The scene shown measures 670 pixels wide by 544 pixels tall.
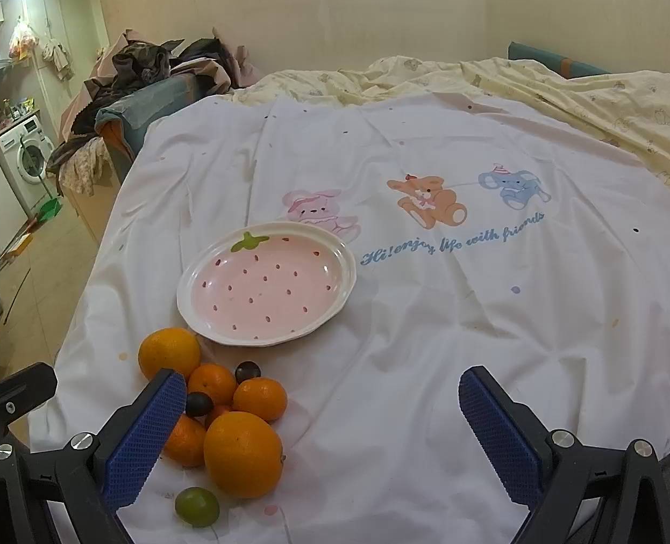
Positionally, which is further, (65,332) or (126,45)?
(65,332)

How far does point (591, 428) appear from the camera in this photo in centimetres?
19.1

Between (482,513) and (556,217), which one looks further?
(556,217)

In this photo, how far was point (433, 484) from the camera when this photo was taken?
189mm

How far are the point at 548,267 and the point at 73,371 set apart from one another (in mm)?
538

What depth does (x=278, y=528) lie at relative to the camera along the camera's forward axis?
169mm

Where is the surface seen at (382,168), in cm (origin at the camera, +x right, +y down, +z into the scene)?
(8.1, -17.4, 53.7)

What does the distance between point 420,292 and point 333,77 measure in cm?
98.5

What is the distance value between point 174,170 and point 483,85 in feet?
3.378

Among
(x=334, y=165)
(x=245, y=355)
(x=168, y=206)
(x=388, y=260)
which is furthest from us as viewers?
(x=334, y=165)

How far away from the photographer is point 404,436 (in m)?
0.215

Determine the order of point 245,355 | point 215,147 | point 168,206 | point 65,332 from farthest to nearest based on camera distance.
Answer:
1. point 65,332
2. point 215,147
3. point 168,206
4. point 245,355

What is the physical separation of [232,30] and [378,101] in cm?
99.1

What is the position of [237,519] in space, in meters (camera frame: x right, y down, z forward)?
(-0.066, 0.172, 0.175)

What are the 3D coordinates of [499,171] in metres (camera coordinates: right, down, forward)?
(0.284, -0.173, 0.504)

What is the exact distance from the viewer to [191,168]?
23.16 inches

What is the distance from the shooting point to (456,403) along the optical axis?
23.6 cm

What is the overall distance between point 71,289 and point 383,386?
59.42 inches

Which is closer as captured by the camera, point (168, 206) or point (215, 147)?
point (168, 206)

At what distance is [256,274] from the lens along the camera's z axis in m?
0.392

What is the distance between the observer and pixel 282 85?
3.009ft

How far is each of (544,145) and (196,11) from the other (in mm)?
1648

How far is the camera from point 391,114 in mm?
742
